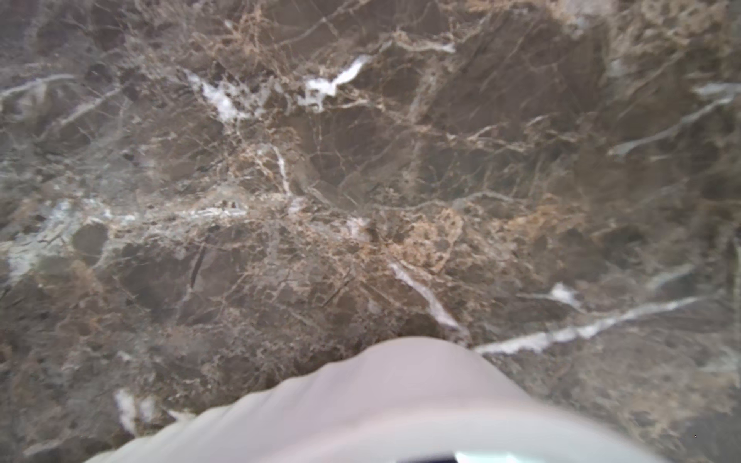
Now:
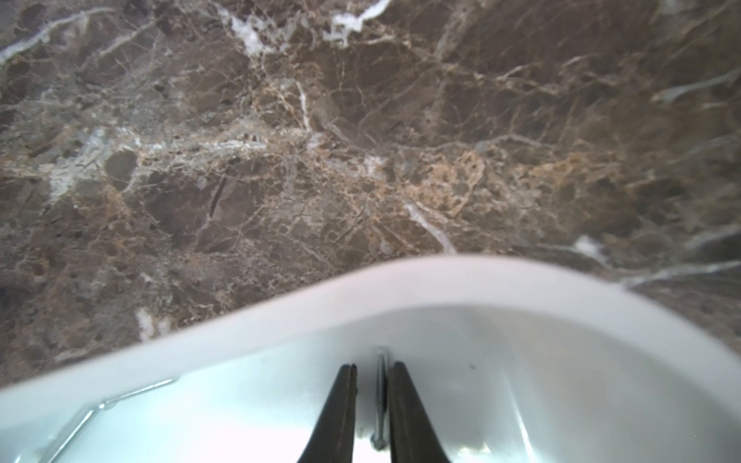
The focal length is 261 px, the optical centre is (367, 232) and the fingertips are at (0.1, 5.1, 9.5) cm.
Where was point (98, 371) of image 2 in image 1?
out of view
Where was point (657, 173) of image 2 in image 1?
[618, 221]
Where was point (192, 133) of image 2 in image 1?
[166, 202]
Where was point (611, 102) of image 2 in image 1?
[572, 158]
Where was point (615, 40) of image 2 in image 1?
[571, 100]
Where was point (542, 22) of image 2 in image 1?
[505, 85]
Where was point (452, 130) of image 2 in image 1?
[429, 189]
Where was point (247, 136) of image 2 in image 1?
[226, 203]
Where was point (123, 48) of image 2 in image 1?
[86, 116]
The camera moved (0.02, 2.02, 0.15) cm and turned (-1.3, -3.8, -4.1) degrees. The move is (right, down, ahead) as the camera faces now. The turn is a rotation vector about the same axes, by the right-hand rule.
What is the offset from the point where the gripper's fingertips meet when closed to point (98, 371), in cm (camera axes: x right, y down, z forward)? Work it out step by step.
In image 1: out of view, so can't triangulate
Depth by eye ≈ 11.5 cm
Right of the camera ≈ -11.9 cm
Down from the camera ≈ 5.8 cm
From the fingertips = (right, down, depth) - fingertips = (-11.9, 5.8, 11.5) - (0.1, 5.1, 9.5) = (-12.0, 0.7, 2.0) cm
Would closing now pinch that exact spot? no
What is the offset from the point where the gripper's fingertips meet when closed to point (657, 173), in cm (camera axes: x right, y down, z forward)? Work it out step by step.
In image 1: (618, 221)
Lens distortion: small
Without the rotation = (618, 221) rotated by (1.3, 3.8, 4.1) degrees = (654, 234)
Disparity in y = 234 - 173 = 61 px
Pixels from centre = 234 - 232 = 2 px
Depth = (focal length × move down - pixels from centre × move ahead) / disparity = (261 × 2.02 - 2 × 0.15) / 61 = (527.22 - 0.3) / 61 = 526.92 / 61 = 8.6 cm
Right of the camera ≈ 9.7 cm
Down from the camera ≈ -1.8 cm
From the fingertips = (right, down, depth) - fingertips = (9.7, -1.8, 8.6) - (0.1, 5.1, 9.5) = (9.6, -6.9, -0.9) cm
Would closing now pinch that exact spot? no
